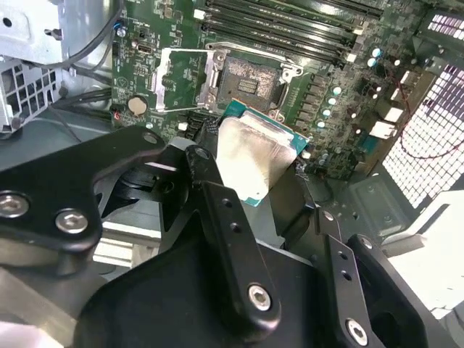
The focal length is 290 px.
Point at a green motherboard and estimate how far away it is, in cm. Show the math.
Pixel: (313, 64)
Opposite edges: (112, 89), (407, 89)
Size in the image = 407 − 112 = 295 px
Actual size ≈ 31.1 cm
Depth = focal length × actual size / size in the image = 290 × 31.1 / 295 = 30.6 cm
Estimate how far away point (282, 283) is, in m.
0.077
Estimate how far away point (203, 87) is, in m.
0.300
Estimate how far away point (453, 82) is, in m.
0.244
